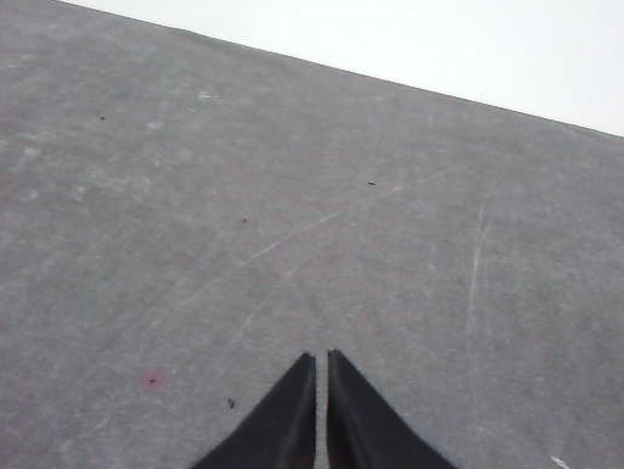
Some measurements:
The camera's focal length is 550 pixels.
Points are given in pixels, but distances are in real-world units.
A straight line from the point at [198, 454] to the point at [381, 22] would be five hundred sixty-four millimetres long.
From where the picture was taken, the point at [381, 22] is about six hundred fifty-six millimetres away.
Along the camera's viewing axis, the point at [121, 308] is two hundred eighty-two millimetres out.
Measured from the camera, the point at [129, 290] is two hundred ninety-four millimetres away.
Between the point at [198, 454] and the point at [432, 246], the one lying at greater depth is the point at [432, 246].
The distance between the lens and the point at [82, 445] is two hundred eighteen millimetres.
